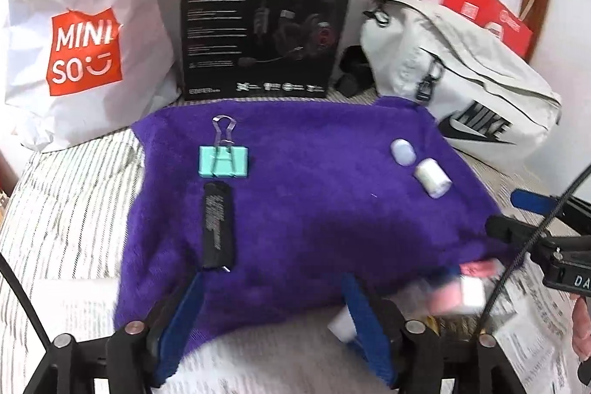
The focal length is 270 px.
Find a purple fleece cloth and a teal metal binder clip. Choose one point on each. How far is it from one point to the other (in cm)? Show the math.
Purple fleece cloth: at (326, 205), depth: about 23.0 cm
Teal metal binder clip: at (220, 160), depth: about 23.4 cm
Gap across the image: about 10.2 cm
Depth gap = 23.4 - 23.0 = 0.4 cm
Distance = sqrt(gap across the image^2 + depth gap^2) = sqrt(10.2^2 + 0.4^2) = 10.2 cm
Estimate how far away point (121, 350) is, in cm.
6.1
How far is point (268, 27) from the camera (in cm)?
27.2
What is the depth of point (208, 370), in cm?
13.9
